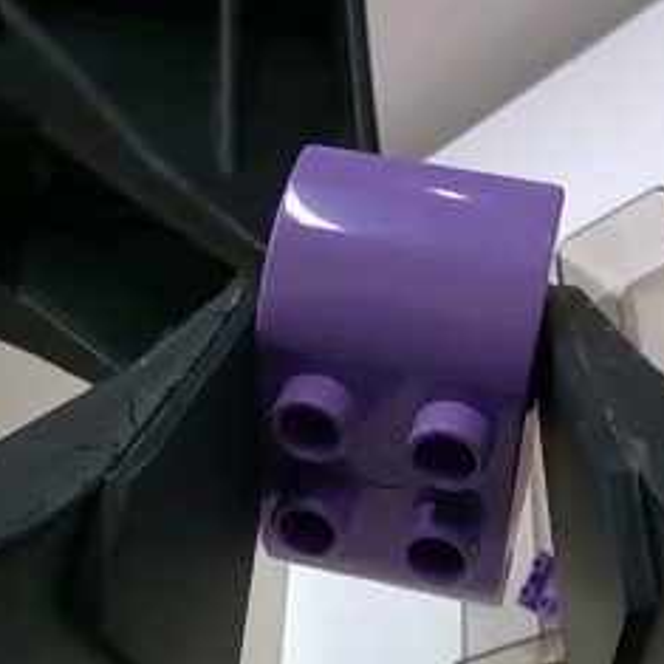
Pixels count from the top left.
Prompt: The purple lego at (408, 269) length?
Response: approximately 51 mm

Prompt: Can you estimate how wide the purple lego at (408, 269) actually is?
Response: approximately 30 mm

